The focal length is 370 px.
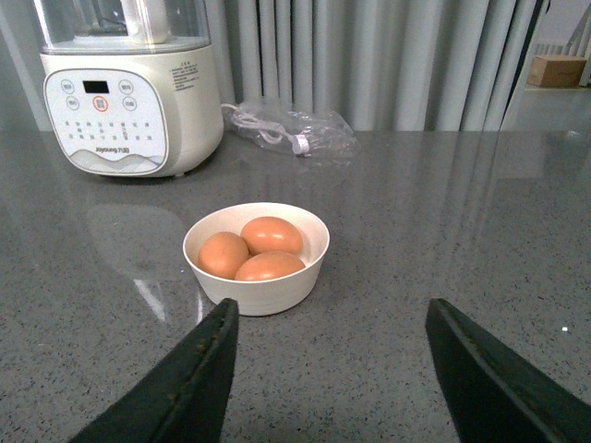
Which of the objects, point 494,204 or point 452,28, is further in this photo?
point 452,28

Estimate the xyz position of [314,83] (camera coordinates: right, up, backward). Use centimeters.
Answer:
(3.3, 26.8, -68.8)

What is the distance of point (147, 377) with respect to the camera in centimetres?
7.0

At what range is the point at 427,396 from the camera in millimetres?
226

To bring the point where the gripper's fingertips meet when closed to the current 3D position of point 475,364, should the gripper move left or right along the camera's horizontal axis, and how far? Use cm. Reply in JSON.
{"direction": "right", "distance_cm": 2.9}

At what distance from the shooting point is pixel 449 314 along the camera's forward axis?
89 mm

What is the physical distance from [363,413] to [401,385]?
33 mm

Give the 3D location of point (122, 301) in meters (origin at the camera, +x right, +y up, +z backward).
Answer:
(-0.144, -0.062, -0.301)

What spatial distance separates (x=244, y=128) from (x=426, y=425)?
0.571m

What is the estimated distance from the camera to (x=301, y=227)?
333 mm

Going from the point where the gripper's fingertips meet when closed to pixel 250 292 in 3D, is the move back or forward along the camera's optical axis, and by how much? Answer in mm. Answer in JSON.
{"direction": "forward", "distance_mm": 156}

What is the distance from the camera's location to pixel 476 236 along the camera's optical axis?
0.381 meters

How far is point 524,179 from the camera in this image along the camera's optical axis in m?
0.510

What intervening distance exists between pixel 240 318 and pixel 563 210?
15.61 inches

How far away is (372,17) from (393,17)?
4.9cm

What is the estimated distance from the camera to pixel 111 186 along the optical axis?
49.7 centimetres

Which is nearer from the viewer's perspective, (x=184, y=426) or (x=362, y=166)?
(x=184, y=426)

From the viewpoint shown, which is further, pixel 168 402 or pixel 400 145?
pixel 400 145

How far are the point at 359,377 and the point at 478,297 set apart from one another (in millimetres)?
133

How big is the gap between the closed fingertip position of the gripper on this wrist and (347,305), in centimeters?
20.1

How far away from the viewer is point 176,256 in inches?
14.03

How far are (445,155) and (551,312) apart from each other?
0.358 m

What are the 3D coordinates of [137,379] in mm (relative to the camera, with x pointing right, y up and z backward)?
(-104, -100, -238)

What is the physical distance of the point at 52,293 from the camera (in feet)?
1.018

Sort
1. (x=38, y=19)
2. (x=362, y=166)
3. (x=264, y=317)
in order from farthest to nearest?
(x=362, y=166)
(x=38, y=19)
(x=264, y=317)

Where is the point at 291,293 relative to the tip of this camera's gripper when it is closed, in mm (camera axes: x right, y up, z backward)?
(-12, -28, -171)

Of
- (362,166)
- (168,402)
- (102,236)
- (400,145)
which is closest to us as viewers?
(168,402)
